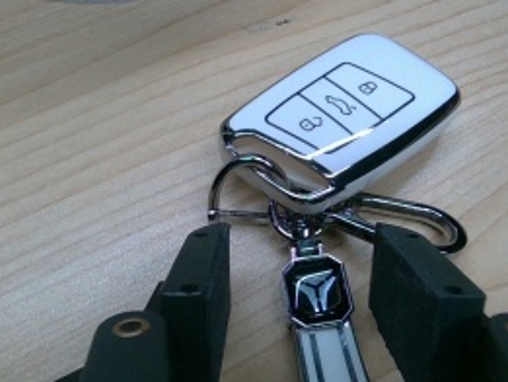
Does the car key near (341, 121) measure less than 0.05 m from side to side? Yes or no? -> Yes.
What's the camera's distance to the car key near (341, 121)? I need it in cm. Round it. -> About 11 cm.
